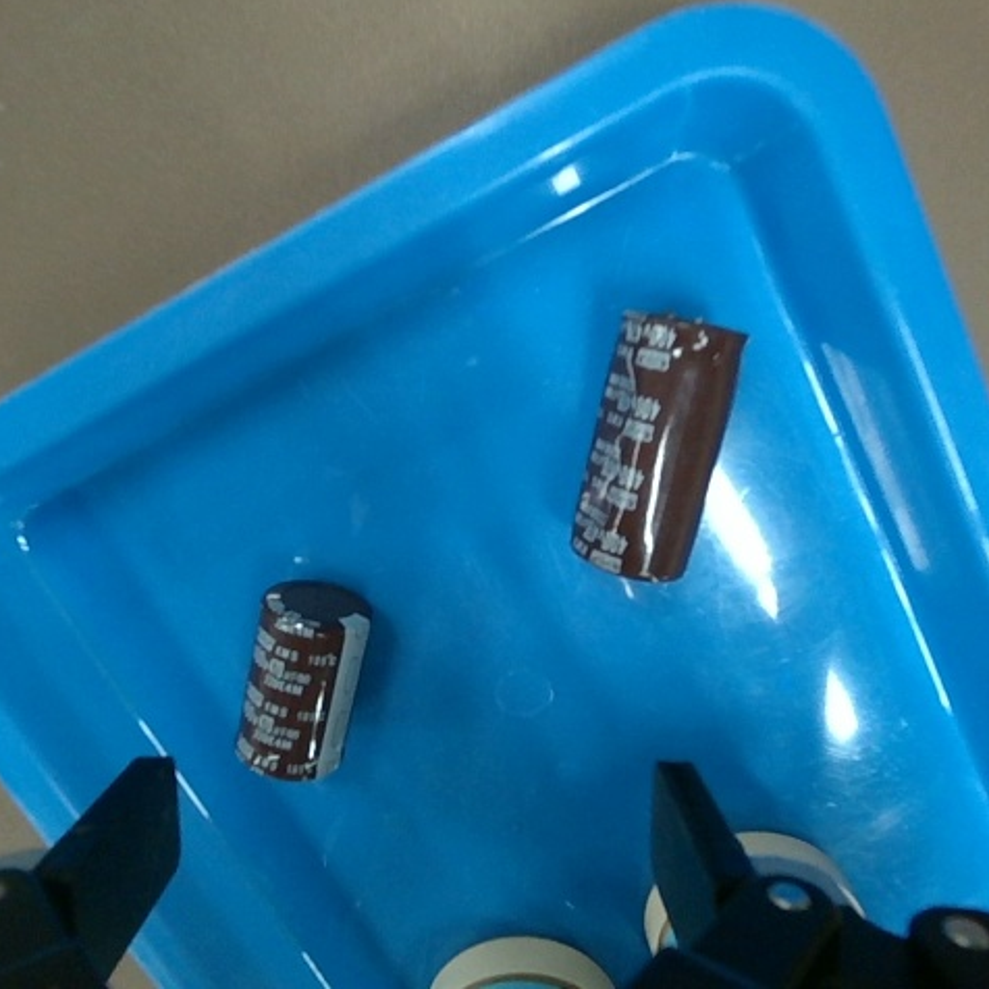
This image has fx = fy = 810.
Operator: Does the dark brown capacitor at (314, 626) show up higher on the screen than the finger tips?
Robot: yes
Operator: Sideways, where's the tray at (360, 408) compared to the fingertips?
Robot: 1.7 centimetres to the left
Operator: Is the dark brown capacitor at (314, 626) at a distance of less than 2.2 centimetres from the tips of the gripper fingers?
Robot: no
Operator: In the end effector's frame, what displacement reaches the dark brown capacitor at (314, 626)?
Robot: 2.7 centimetres to the left, then 2.8 centimetres up, then 3.6 centimetres forward
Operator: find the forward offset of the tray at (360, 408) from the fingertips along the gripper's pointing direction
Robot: roughly 5.5 centimetres
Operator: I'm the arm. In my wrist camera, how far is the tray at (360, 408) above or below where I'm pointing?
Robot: 8.2 centimetres up
